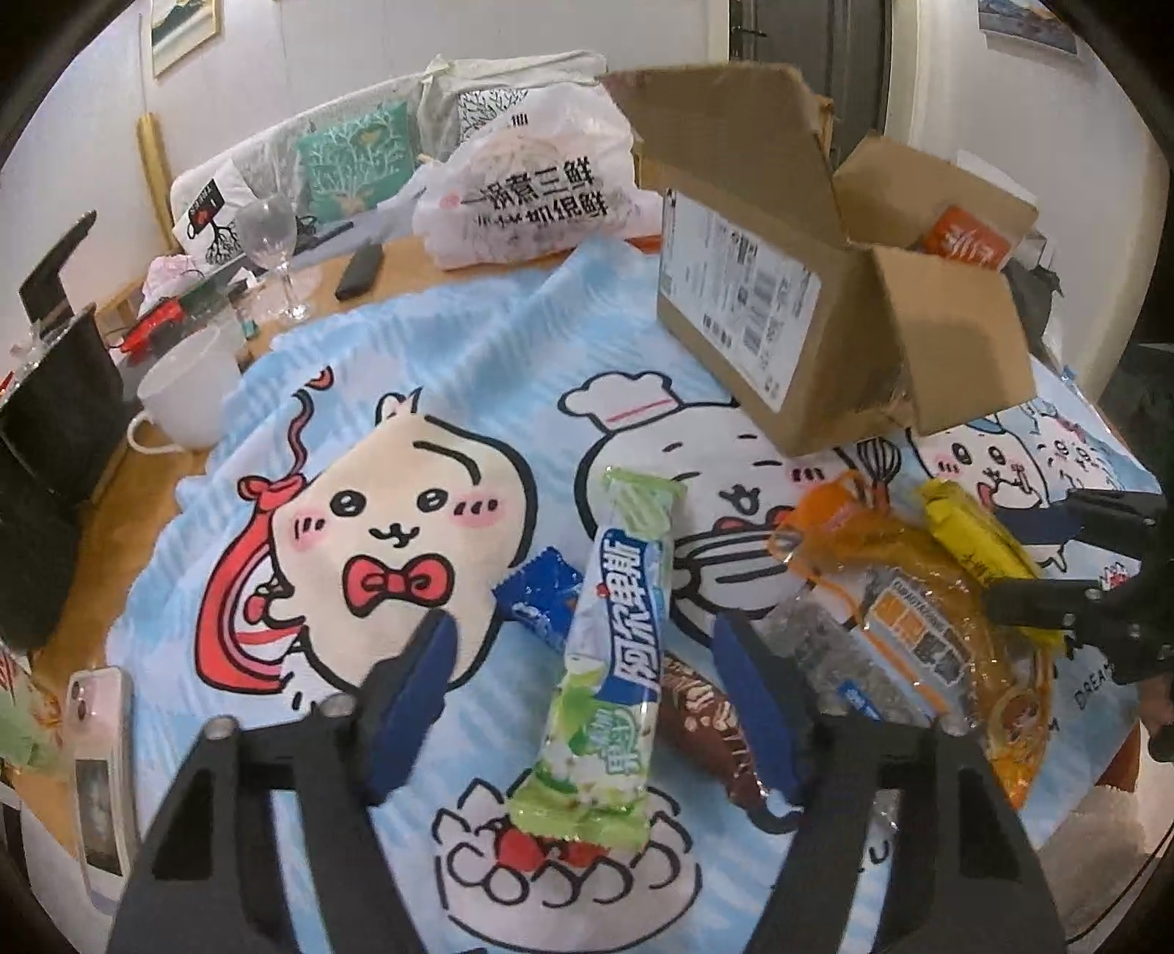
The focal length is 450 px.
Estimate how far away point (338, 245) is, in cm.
90.9
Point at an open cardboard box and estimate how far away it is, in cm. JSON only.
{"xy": [807, 293], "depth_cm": 15.3}
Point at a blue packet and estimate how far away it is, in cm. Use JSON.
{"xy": [543, 595], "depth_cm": 15.5}
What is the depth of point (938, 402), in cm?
12.4
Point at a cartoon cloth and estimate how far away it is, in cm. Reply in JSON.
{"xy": [478, 382], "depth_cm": 23.9}
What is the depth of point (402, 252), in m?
0.446
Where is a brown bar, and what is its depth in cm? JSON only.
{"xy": [704, 720], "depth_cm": 12.2}
